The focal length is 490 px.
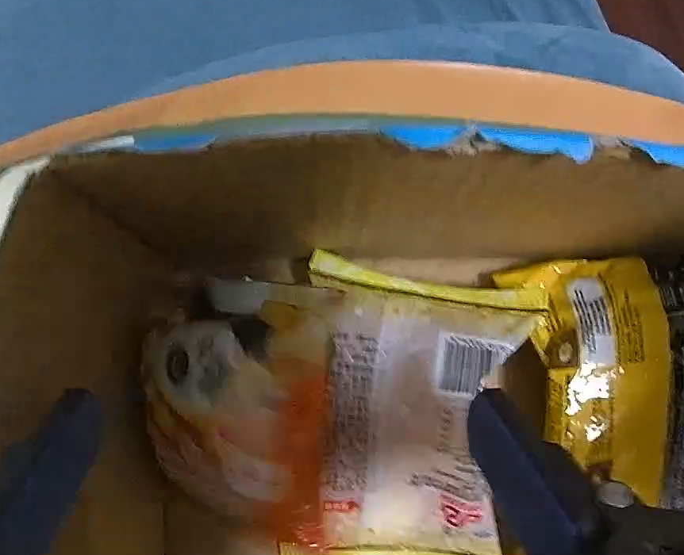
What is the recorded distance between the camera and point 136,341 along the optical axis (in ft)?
0.53

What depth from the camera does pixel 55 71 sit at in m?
0.56

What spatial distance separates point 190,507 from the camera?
18.2cm

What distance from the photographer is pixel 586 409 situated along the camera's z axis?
0.16 metres

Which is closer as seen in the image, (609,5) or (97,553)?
(97,553)

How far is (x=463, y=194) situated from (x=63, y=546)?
15.2 cm

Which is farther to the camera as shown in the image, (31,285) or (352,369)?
(352,369)

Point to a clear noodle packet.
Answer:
[398, 399]

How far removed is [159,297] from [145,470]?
67 millimetres

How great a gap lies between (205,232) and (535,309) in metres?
0.12

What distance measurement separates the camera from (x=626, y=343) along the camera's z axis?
0.539 ft

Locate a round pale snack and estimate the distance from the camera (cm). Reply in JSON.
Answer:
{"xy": [192, 375], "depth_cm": 14.7}

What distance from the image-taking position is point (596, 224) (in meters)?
0.15

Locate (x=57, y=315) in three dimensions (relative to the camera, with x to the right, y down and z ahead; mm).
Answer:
(-77, 12, 118)

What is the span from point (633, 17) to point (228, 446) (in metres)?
1.63

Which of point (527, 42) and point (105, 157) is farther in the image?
point (527, 42)

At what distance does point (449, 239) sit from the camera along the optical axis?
16.6 centimetres

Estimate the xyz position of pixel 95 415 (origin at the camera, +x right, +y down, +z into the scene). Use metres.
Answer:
(-0.055, 0.033, 0.099)

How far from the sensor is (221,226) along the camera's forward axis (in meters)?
0.15
